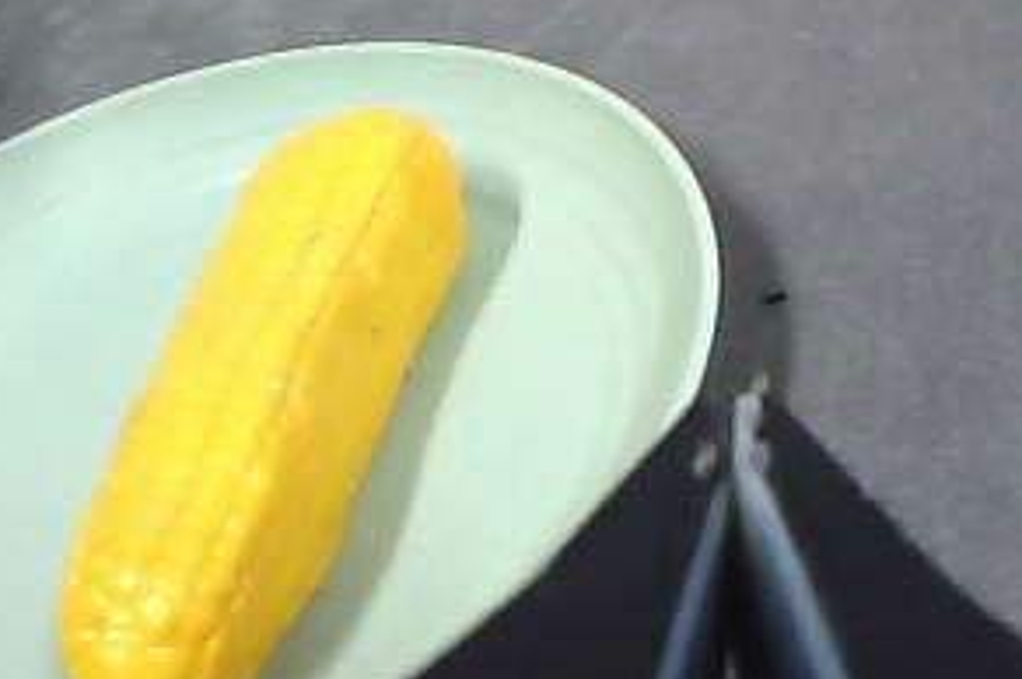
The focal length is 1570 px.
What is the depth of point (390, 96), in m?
0.362
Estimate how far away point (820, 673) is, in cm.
8.8
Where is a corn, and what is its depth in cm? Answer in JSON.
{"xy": [253, 432], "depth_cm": 25.3}
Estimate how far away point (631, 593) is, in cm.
9.4
